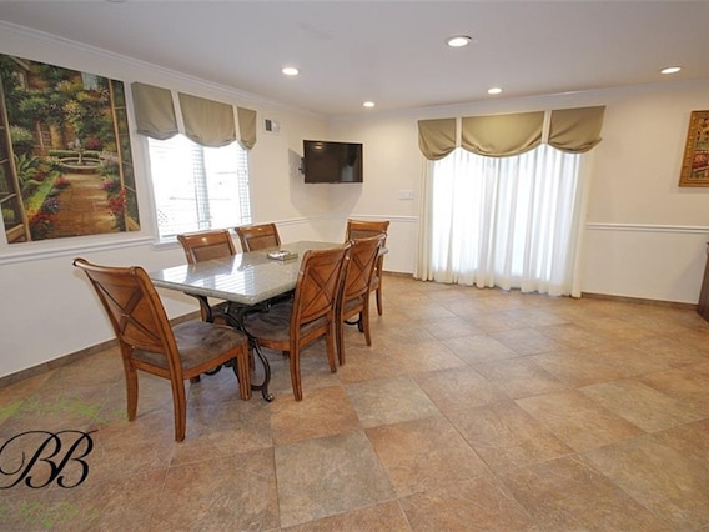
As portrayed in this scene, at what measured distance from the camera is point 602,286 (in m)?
4.13

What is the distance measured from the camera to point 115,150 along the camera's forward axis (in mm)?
2896

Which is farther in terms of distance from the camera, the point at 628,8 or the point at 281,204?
the point at 281,204

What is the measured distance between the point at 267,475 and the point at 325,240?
166 inches

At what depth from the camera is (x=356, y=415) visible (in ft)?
6.90

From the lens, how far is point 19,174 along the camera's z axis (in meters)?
2.40

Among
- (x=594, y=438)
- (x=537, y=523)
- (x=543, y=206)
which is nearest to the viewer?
(x=537, y=523)

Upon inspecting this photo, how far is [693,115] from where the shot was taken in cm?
345

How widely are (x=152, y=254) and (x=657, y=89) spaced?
5184 millimetres

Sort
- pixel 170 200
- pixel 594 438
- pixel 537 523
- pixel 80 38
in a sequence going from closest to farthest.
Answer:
pixel 537 523 < pixel 594 438 < pixel 80 38 < pixel 170 200

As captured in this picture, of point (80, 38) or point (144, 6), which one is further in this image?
point (80, 38)

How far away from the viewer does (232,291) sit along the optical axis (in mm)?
1905

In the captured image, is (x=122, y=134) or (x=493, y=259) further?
(x=493, y=259)

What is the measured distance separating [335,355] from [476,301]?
7.19 feet

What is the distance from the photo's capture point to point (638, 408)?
2.12m

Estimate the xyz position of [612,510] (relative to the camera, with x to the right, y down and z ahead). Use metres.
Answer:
(1.07, 1.01, 1.46)

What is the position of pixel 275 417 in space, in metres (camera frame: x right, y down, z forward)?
(-0.46, 0.89, 2.08)

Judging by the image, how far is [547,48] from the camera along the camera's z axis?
2596mm

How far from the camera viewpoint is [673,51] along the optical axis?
266 cm

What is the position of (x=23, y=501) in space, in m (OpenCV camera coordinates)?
(-1.43, 1.02, 1.56)

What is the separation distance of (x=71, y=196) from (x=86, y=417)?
5.25 feet

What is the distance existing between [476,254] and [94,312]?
4.19 metres

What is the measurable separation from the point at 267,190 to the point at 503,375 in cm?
336
